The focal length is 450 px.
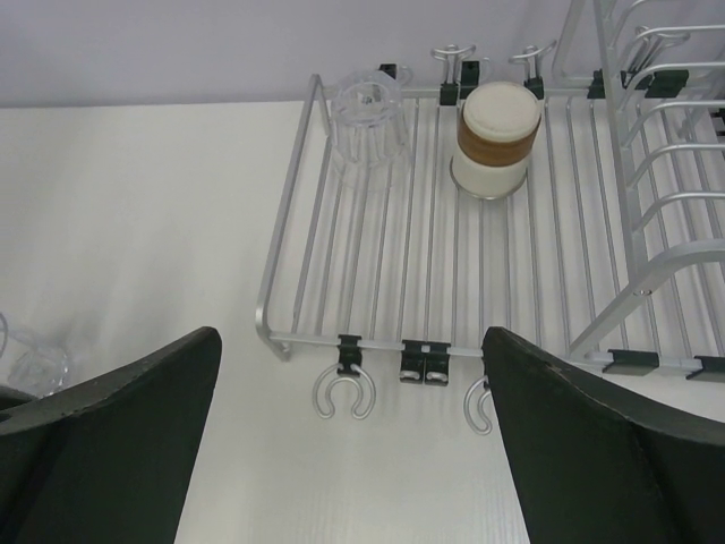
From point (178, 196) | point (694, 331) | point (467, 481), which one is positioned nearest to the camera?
point (467, 481)

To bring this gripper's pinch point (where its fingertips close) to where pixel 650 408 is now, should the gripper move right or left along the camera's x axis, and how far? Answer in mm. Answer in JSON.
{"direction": "right", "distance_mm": 57}

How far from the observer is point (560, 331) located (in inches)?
16.43

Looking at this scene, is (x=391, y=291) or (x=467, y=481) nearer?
(x=467, y=481)

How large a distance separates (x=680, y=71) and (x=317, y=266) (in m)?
0.410

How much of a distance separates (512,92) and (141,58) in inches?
18.49

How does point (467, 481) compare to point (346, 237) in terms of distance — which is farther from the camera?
point (346, 237)

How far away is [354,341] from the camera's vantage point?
0.365m

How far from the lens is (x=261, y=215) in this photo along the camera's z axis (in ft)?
1.697

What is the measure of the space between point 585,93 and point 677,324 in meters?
0.252

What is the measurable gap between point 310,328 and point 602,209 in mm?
331

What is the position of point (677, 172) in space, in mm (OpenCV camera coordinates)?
(338, -110, 470)

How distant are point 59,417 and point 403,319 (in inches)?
14.83

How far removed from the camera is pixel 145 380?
0.329 ft

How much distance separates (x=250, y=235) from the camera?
0.507 meters

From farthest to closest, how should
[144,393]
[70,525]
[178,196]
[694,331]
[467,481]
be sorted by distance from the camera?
[178,196] → [694,331] → [467,481] → [144,393] → [70,525]

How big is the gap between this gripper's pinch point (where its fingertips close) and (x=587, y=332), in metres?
0.205

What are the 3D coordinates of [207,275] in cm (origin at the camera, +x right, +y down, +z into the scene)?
(-17.1, 0.0, 49.0)

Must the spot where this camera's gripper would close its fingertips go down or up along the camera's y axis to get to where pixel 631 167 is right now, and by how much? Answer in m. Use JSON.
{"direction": "up", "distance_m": 0.082}

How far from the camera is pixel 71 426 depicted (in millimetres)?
76

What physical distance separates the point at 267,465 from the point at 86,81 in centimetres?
57.2

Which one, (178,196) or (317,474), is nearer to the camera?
(317,474)

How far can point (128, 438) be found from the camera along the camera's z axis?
0.093m

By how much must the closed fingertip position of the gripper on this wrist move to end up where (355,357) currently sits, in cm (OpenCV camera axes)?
(-0.2, 4.8, 22.3)

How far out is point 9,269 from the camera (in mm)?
528

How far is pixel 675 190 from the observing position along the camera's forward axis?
46.6 cm

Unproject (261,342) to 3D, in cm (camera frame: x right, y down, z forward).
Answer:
(-10.2, 6.8, 44.8)
